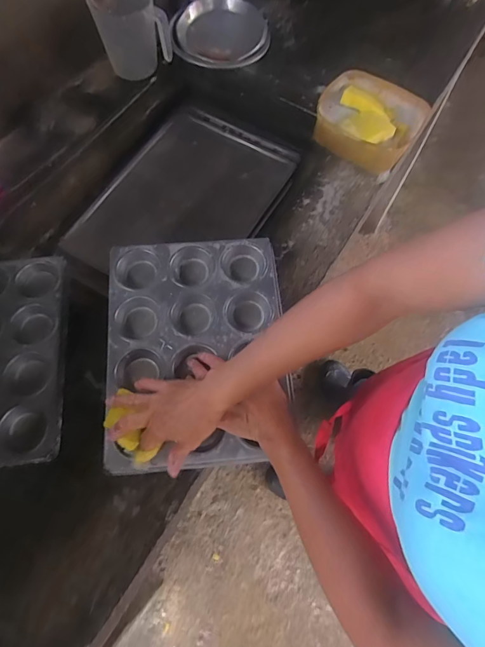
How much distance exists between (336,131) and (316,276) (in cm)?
29.6

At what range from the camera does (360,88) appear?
0.781 m

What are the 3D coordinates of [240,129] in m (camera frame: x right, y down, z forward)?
(-0.004, -0.476, 0.939)

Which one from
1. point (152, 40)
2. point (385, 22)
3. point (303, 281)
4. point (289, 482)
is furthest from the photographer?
point (385, 22)

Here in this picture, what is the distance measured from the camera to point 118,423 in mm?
447

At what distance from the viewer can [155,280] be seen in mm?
563

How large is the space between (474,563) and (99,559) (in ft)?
1.489

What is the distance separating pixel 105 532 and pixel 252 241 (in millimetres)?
457

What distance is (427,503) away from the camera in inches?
9.59

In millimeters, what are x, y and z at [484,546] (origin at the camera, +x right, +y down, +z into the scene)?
(130, 119, 204)

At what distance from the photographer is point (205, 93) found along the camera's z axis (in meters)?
0.912

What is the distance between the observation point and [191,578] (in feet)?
3.677

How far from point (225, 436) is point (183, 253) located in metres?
0.273

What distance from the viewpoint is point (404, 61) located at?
0.948 metres

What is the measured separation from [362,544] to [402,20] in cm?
124.9

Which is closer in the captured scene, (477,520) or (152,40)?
(477,520)

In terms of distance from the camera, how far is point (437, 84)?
3.217ft

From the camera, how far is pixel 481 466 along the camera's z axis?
230 millimetres

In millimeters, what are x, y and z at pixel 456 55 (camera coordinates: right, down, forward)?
(566, -709, 1011)

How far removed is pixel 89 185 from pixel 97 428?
0.555 metres

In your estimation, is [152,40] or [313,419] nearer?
[152,40]

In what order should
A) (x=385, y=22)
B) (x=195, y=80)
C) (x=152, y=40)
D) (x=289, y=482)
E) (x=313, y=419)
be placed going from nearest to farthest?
(x=289, y=482), (x=152, y=40), (x=195, y=80), (x=385, y=22), (x=313, y=419)

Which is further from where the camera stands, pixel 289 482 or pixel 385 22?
pixel 385 22
